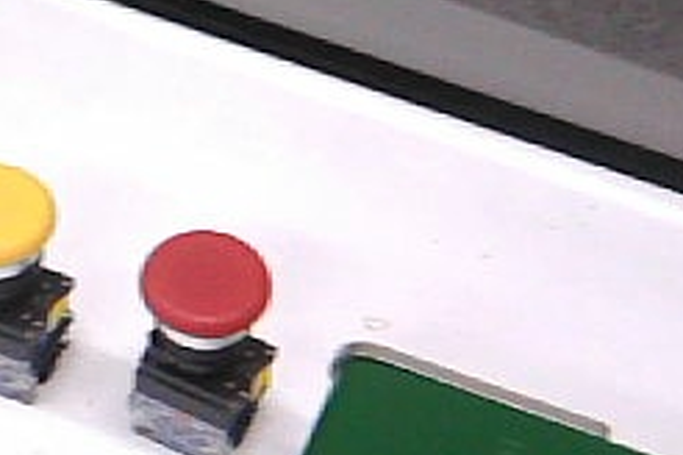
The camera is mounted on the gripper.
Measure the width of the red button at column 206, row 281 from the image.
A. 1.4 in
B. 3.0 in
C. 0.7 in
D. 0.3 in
A

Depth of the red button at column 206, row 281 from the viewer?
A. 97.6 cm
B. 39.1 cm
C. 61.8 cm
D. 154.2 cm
B

